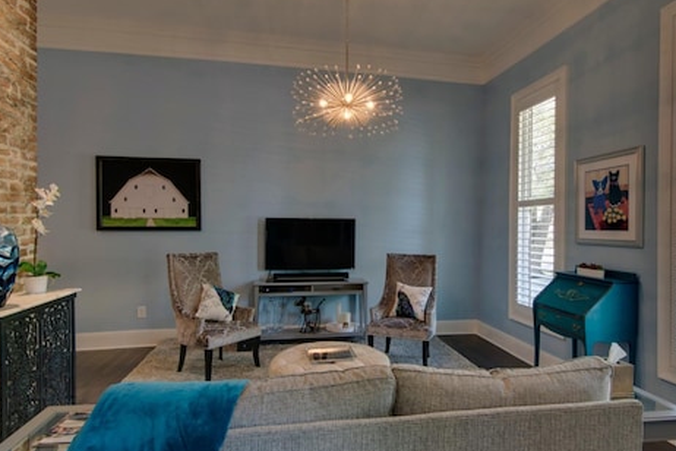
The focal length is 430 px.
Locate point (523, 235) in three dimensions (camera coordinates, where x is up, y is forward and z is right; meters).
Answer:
(-0.10, 4.32, 1.92)

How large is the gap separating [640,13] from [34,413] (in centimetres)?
461

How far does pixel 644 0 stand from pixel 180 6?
3847 mm

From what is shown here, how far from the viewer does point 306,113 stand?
4948 millimetres

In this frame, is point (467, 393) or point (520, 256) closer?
point (467, 393)

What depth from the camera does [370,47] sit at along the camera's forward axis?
190 inches

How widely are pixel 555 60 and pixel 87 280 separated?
5064mm

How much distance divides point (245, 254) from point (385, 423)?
3.77 meters

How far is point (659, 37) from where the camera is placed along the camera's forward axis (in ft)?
8.78

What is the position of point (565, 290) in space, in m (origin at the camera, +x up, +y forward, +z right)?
(-0.50, 3.19, 1.75)

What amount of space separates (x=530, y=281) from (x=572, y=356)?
103 cm

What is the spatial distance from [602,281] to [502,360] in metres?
1.53

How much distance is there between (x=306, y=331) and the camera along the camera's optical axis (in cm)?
459

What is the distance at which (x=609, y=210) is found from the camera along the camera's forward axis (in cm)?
309

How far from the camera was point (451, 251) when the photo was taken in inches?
203

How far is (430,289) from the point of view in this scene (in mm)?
4224

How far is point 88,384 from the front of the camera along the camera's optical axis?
12.3ft

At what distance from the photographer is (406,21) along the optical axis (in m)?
4.21

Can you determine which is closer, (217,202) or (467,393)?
(467,393)

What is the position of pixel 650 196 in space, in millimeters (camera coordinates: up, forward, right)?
(191, 2733, 2095)

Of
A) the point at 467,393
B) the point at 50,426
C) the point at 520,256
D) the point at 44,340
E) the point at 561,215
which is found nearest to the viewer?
the point at 467,393

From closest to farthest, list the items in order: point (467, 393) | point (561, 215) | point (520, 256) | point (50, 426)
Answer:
1. point (467, 393)
2. point (50, 426)
3. point (561, 215)
4. point (520, 256)

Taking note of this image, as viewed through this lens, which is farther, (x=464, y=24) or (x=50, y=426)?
(x=464, y=24)
